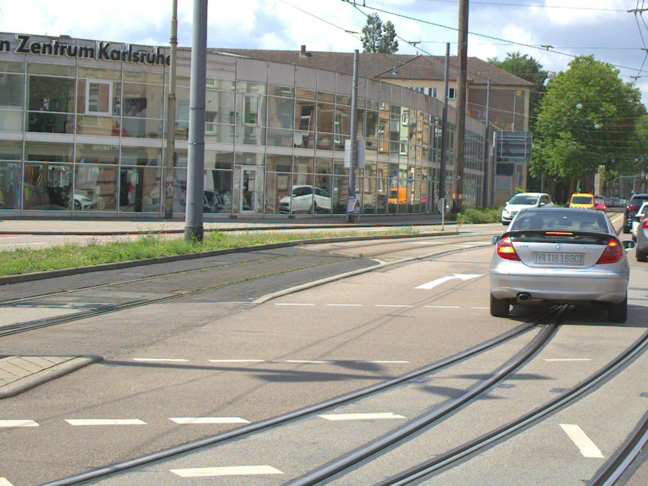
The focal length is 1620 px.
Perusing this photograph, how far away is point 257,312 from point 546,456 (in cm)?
915

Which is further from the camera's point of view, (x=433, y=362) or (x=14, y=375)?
(x=433, y=362)

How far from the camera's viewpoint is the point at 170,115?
232ft

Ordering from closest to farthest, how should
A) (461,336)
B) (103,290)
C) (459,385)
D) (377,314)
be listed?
1. (459,385)
2. (461,336)
3. (377,314)
4. (103,290)

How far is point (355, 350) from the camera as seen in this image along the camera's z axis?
15.1 meters

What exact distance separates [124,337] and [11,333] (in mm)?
1212

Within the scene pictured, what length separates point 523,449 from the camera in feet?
31.6

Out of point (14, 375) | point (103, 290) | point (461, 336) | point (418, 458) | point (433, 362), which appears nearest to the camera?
point (418, 458)

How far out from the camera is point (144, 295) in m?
20.4

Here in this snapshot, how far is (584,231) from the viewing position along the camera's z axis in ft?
62.8

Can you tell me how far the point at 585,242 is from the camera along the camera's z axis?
19072 mm

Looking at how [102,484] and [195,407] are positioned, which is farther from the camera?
[195,407]

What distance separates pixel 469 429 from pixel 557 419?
2.74ft

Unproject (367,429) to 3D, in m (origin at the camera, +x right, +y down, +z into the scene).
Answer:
(0.27, 1.16, 10.20)

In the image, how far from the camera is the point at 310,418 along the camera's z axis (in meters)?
10.7

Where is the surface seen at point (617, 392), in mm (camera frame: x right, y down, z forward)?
(2256, 1144, 12483)

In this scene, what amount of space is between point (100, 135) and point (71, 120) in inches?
221

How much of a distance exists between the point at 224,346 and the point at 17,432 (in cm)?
507

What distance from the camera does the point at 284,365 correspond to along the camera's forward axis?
526 inches

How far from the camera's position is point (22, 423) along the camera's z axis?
1009 cm

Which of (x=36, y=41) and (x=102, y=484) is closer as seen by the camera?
(x=102, y=484)

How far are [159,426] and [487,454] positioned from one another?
6.82 ft

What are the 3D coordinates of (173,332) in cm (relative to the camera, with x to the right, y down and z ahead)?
(-147, 87, 1590)
